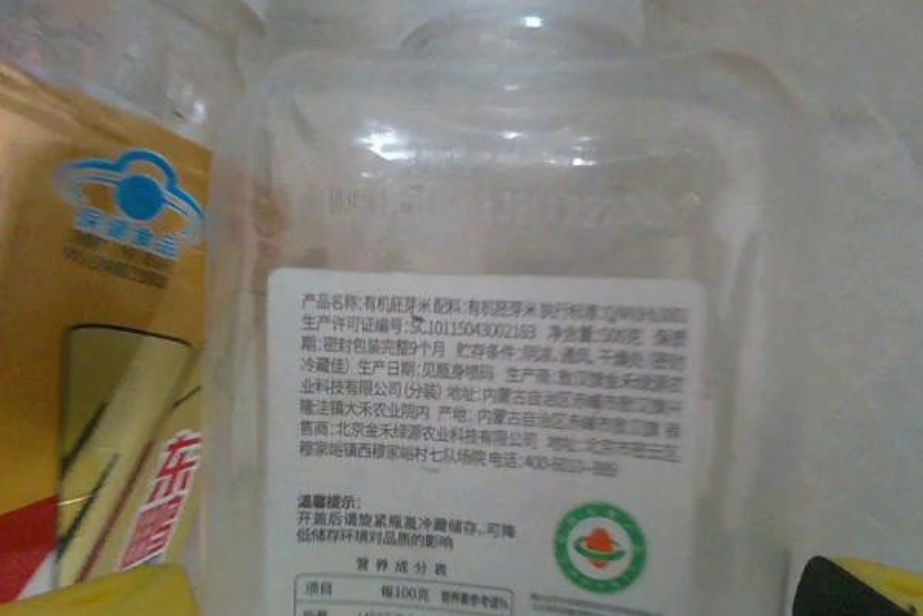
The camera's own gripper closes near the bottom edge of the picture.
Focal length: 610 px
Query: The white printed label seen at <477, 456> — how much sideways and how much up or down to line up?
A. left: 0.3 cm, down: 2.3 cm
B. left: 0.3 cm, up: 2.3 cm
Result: B
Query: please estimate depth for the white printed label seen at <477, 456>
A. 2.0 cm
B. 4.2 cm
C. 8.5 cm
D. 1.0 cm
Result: C
